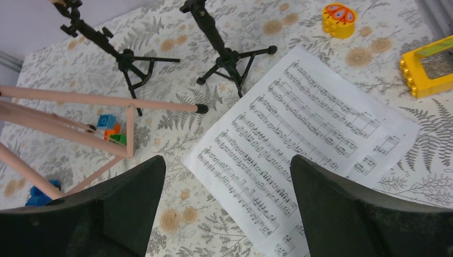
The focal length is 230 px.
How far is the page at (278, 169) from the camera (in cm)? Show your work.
Real span ≈ 29.6 cm
Endpoints: (232, 217), (358, 89)
Span in the image = sqrt((358 - 232)^2 + (217 - 89)^2) = 180 px
Distance from the camera = focal length * real span / span in the image = 230 * 29.6 / 180 = 37.8 cm
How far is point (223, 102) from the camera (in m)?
0.464
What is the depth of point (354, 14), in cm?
39.2
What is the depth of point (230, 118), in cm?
39.7
